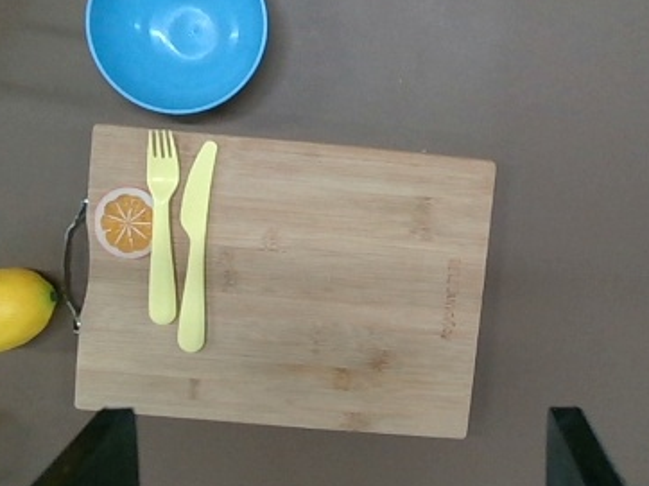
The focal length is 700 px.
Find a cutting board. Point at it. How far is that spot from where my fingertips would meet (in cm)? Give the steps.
Where the fingertips would meet: at (344, 422), depth ~ 16.4 cm
Cutting board: at (348, 250), depth ~ 57.5 cm
Forward = object depth - fingertip depth = 57.5 - 16.4 = 41.1 cm
Right of the fingertips ~ -2.2 cm
Down from the fingertips ~ 1.2 cm
Total distance = sqrt(forward**2 + right**2 + down**2) = sqrt(41.1**2 + (-2.2)**2 + 1.2**2) = 41.2 cm
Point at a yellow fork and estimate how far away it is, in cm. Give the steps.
Location: (160, 142)
Edge pixels: (163, 131), (163, 323)
Apparent size = 323 - 131 = 192 px
Real size ~ 15.7 cm
Distance from the camera = focal length * real size / apparent size = 700 * 15.7 / 192 = 57.2 cm
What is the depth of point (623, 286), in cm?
59.9
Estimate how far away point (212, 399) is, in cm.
57.9
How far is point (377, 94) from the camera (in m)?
0.580
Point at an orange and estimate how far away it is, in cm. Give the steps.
Location: (124, 207)
Edge pixels: (123, 187), (123, 257)
Apparent size = 257 - 187 = 70 px
Real size ~ 5.7 cm
Distance from the camera = focal length * real size / apparent size = 700 * 5.7 / 70 = 57.0 cm
